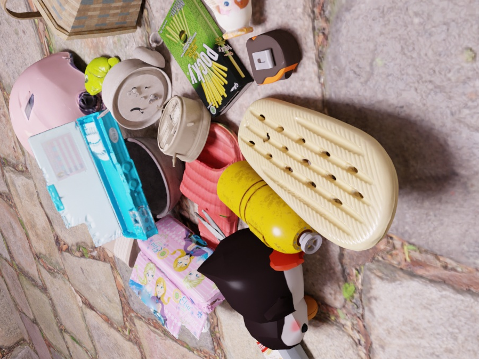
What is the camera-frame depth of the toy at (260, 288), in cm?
68.8
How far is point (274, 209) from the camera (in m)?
0.58
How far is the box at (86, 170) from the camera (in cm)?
84.7
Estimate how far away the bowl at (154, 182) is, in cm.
83.6
